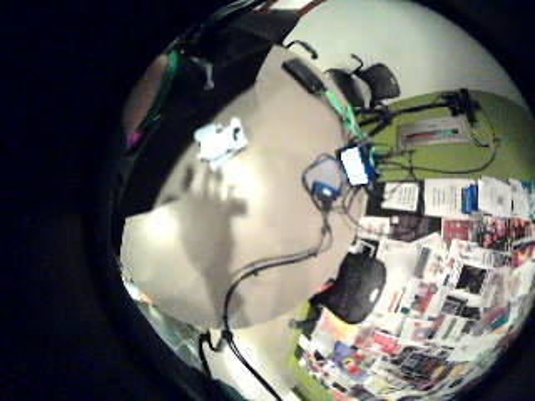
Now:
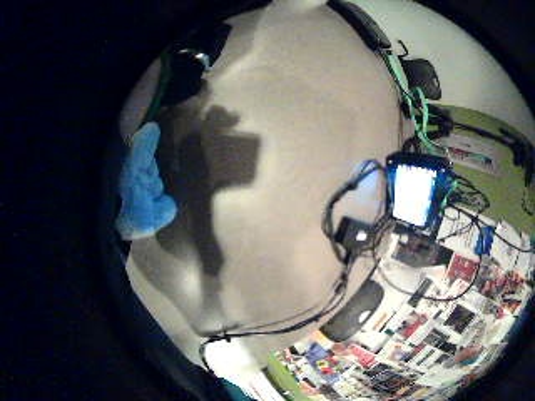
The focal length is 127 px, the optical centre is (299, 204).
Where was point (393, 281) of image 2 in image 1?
[395, 259]
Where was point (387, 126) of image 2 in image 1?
[332, 134]
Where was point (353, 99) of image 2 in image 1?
[306, 128]
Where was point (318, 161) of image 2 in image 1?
[293, 156]
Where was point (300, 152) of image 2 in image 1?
[286, 154]
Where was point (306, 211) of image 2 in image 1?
[292, 175]
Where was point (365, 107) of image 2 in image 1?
[314, 130]
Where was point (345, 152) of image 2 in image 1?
[305, 152]
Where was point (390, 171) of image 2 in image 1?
[339, 157]
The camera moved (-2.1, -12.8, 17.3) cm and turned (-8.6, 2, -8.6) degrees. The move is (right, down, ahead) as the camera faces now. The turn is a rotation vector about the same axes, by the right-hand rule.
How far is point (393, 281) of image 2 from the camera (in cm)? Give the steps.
Match in image 1: (395, 259)
Lens distortion: too large to triangulate
Estimated depth ≈ 59.9 cm
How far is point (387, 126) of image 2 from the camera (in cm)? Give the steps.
Match in image 1: (332, 134)
Lens distortion: too large to triangulate
Estimated depth ≈ 16.8 cm
